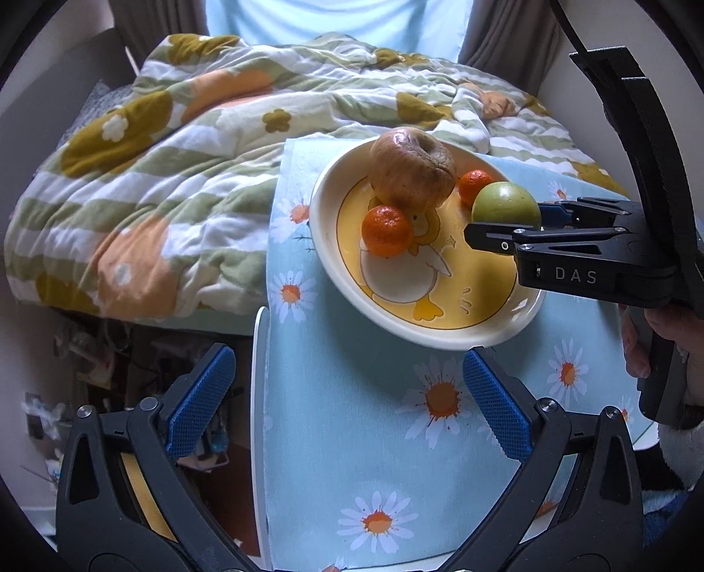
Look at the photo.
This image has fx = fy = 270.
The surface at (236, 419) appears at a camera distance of 57.8 centimetres.
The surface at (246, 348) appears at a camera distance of 66.4 centimetres.
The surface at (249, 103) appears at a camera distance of 53.3 centimetres.
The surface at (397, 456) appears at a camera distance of 14.5 centimetres.
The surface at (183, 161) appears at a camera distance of 47.9 centimetres.
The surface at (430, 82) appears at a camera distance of 74.3 centimetres.
